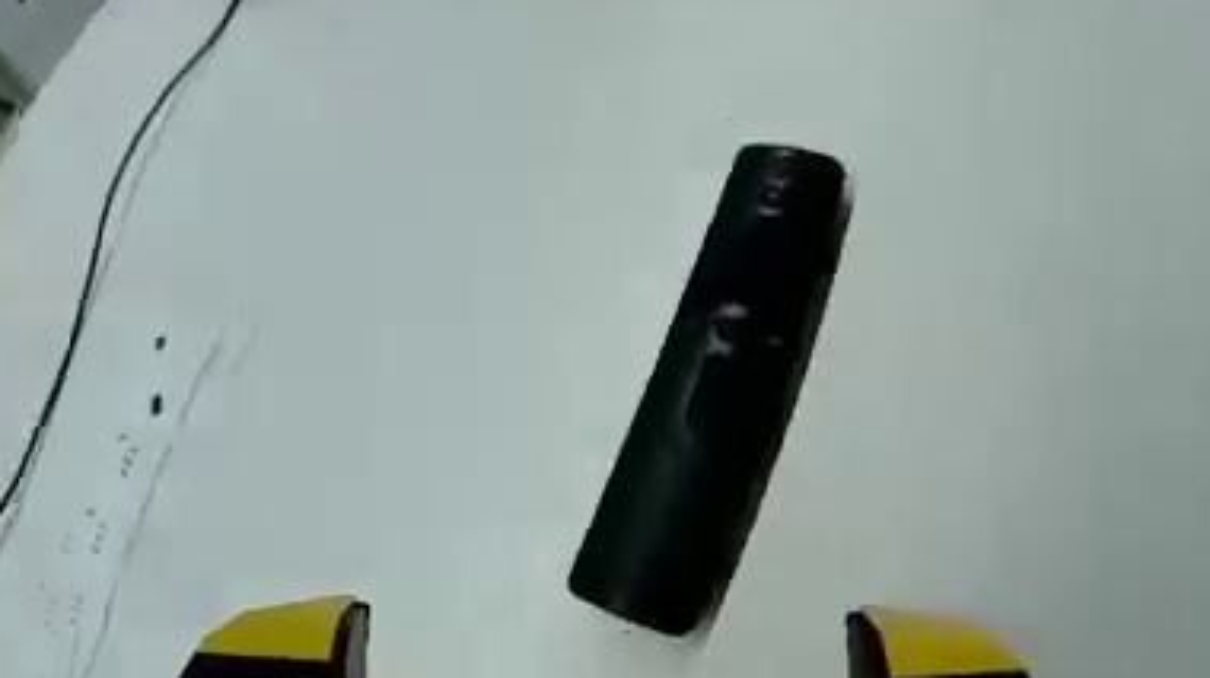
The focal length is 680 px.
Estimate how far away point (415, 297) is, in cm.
26.3
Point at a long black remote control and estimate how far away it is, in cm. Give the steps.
Location: (714, 386)
Edges: (657, 361), (790, 413)
Span in pixels = √((790 - 657)² + (413 - 361)²) = 143 px
Real span ≈ 4.4 cm
Depth = focal length · real span / span in pixels = 680 · 4.4 / 143 = 20.9 cm
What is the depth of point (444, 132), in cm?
30.6
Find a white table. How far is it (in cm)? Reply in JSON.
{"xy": [1090, 97], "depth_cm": 21.8}
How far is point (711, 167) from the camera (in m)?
0.252
